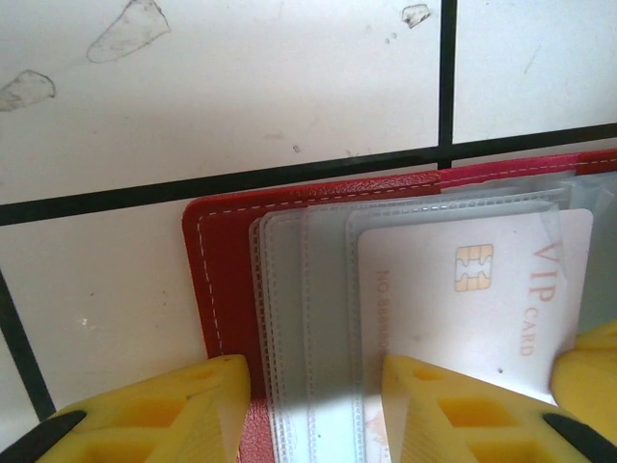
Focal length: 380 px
Could you estimate how far the pale VIP card near <472, 289> is from the camera?
I'd estimate 0.091m.
What is the true 3D distance from the pale VIP card near <472, 289> to the point at <168, 417>?
Approximately 0.072m.
i need the depth for the point at <339, 200>
Maybe 0.085m.
From the viewpoint of this shot, is the point at <168, 384> under 0.1m away?
yep
Tell me how far into the scene the point at <22, 378> sits, measured from the camera.
0.081m or so.
Say the depth of the point at <168, 417>.
I'd say 0.071m.
